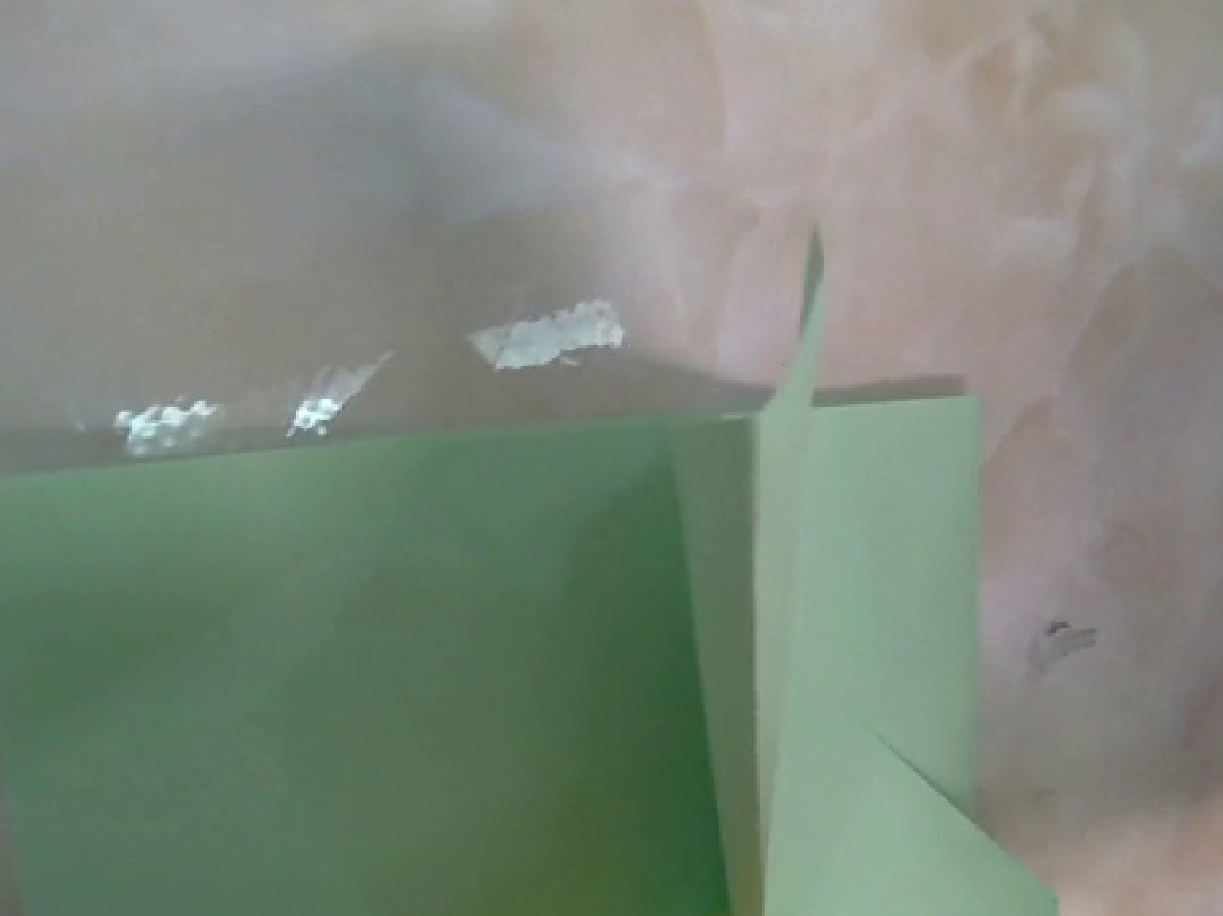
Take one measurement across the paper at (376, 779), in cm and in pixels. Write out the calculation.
Physical size ≈ 9.4 cm
Edge pixels: (20, 864), (974, 637)
Apparent size = √((974 − 20)² + (864 − 637)²) = 981 px
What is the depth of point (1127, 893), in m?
0.156
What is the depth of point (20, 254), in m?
0.065
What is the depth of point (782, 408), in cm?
10.3
